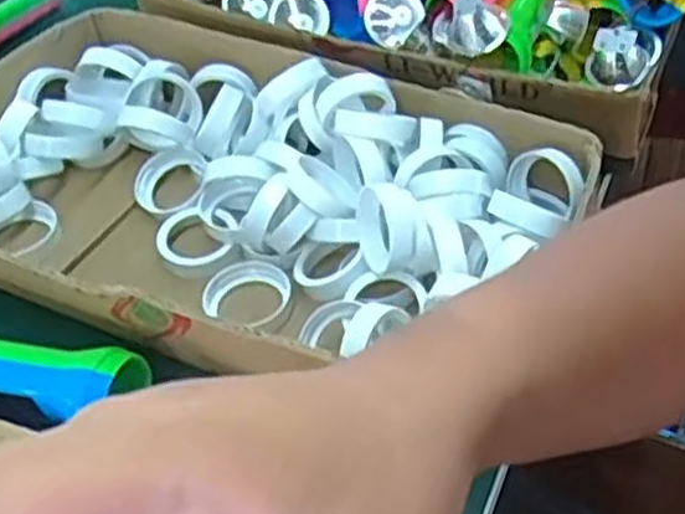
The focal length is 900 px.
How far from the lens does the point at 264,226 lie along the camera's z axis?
0.592 meters

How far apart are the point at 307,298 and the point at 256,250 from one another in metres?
0.049

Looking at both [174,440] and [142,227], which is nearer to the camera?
[174,440]

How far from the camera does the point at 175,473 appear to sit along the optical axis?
17.0 centimetres

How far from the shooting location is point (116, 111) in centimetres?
64.3

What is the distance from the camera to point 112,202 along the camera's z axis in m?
0.646

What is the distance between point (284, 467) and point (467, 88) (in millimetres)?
467

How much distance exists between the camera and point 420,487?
0.195 metres

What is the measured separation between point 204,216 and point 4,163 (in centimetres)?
13.3

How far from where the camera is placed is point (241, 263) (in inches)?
23.22

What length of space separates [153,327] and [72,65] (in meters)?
0.262

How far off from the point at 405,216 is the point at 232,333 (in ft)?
0.393

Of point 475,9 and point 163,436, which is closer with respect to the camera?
point 163,436

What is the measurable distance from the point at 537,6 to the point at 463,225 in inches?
8.42

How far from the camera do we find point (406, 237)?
1.709 feet

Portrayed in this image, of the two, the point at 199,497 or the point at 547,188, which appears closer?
the point at 199,497

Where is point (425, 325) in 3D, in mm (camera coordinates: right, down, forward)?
(23, 19, 250)

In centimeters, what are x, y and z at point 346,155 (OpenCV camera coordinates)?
(0.3, -6.7, 60.2)

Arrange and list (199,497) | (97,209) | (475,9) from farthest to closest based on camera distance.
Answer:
(97,209) → (475,9) → (199,497)

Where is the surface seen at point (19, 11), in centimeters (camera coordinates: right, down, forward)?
(-27.5, -21.1, 81.1)

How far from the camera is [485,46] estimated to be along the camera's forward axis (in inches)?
23.52

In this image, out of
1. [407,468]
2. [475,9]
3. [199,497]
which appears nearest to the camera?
[199,497]

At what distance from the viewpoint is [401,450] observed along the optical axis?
199 millimetres
